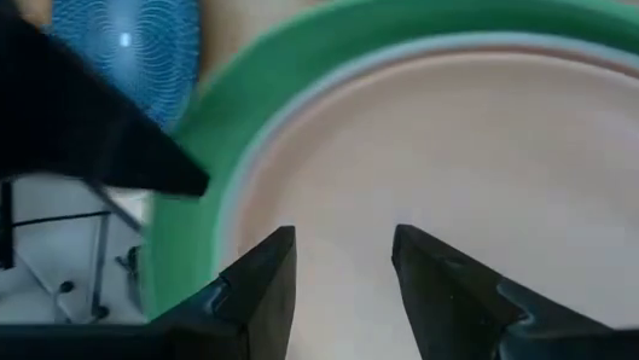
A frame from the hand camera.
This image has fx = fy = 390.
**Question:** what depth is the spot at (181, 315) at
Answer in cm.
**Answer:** 5.9 centimeters from the camera.

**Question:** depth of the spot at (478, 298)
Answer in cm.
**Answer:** That's 6.5 centimeters.

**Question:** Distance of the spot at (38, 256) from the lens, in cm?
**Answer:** Somewhere near 234.1 centimeters.

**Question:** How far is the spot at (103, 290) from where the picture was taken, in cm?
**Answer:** Estimated at 193.1 centimeters.

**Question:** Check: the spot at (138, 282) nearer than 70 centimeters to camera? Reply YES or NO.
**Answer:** YES

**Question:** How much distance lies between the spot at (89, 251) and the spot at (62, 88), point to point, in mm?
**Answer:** They're about 2174 millimeters apart.

